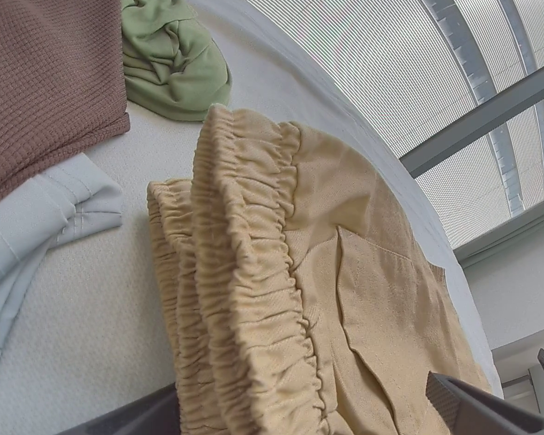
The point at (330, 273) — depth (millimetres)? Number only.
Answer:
112
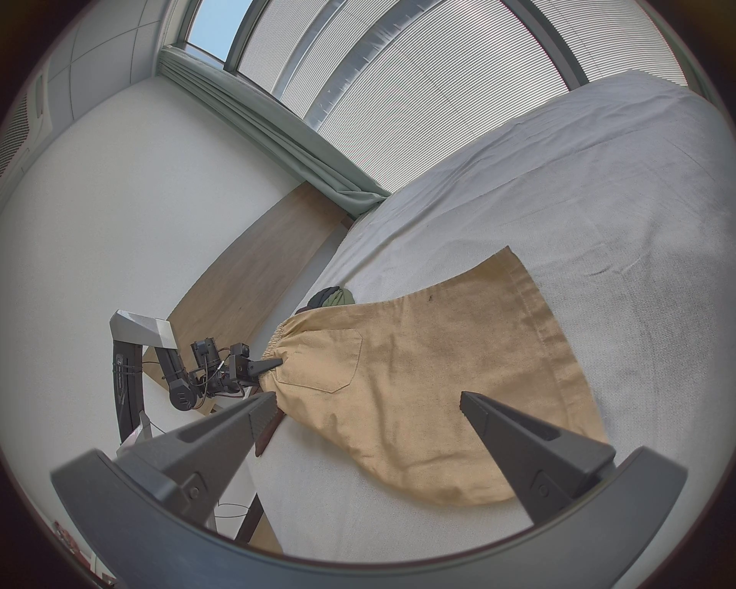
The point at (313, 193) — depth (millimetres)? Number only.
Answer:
1274
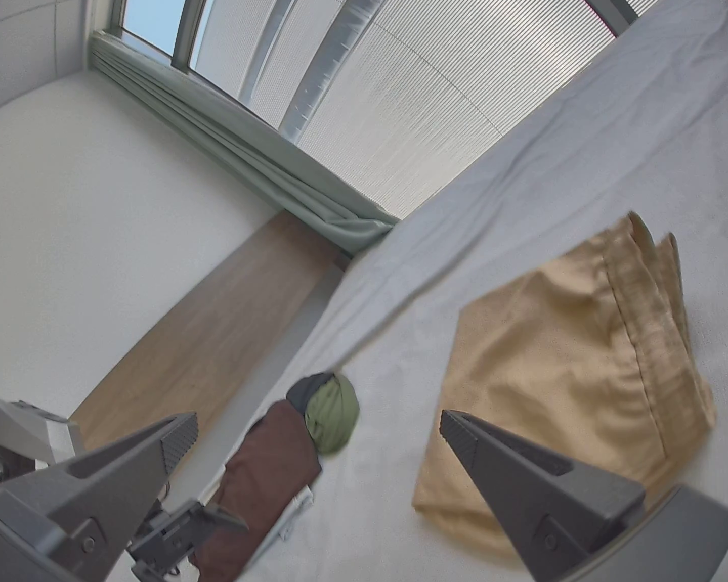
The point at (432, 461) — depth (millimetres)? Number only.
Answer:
207
